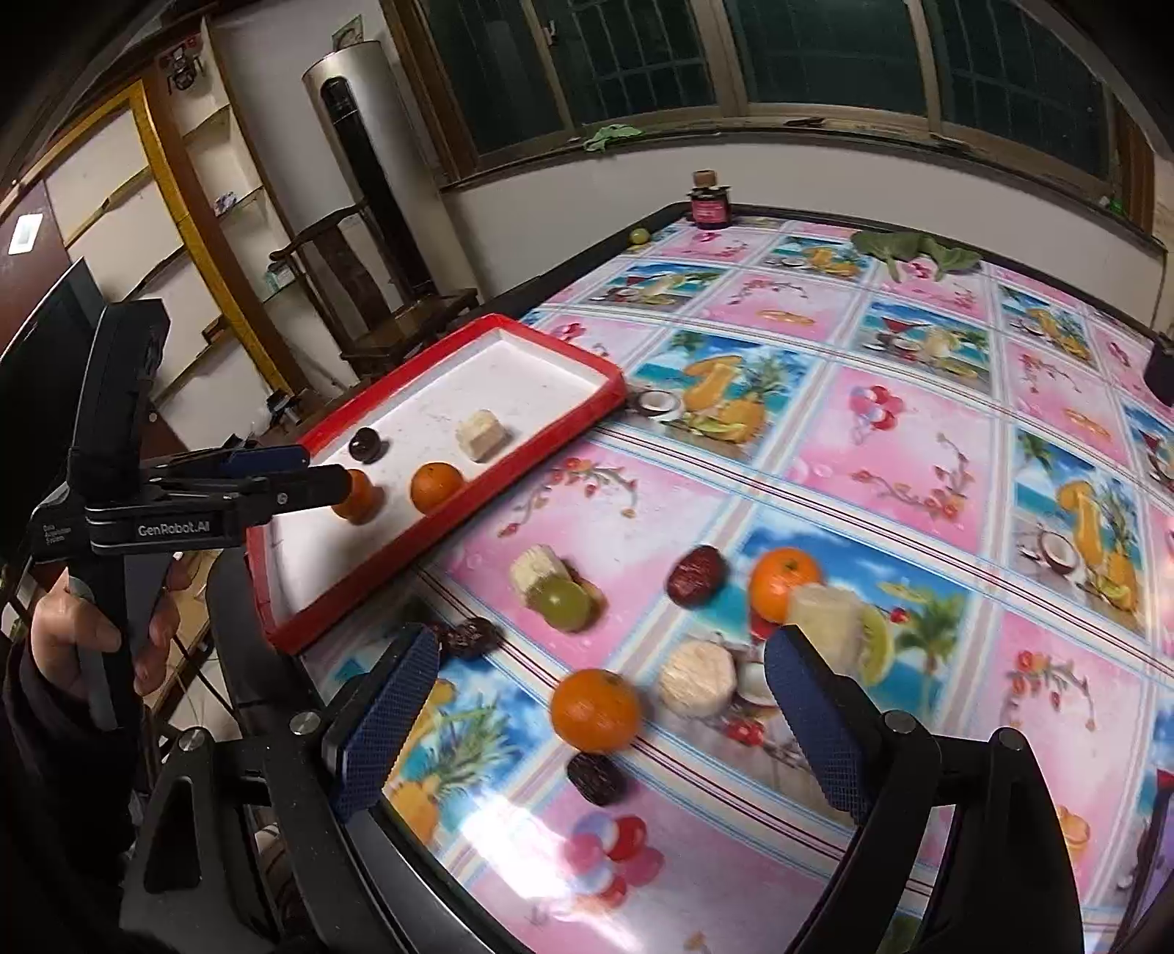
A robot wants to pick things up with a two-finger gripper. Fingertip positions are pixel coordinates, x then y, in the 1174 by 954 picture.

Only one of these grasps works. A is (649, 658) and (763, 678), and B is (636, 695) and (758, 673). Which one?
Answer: A

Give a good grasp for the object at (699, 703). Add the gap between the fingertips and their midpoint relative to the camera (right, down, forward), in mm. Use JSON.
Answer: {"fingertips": [[645, 652], [759, 718]], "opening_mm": 59, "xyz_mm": [43, 76, 177]}

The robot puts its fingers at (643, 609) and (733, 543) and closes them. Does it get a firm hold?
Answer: Yes

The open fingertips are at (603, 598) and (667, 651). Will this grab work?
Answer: No

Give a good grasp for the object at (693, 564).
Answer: [[665, 560], [732, 608]]

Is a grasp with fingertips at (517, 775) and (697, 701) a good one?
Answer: No

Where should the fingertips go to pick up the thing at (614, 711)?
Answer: [[537, 743], [670, 743]]

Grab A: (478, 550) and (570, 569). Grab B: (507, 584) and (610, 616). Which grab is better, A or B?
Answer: B

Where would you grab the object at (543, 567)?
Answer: [[514, 627], [593, 571]]

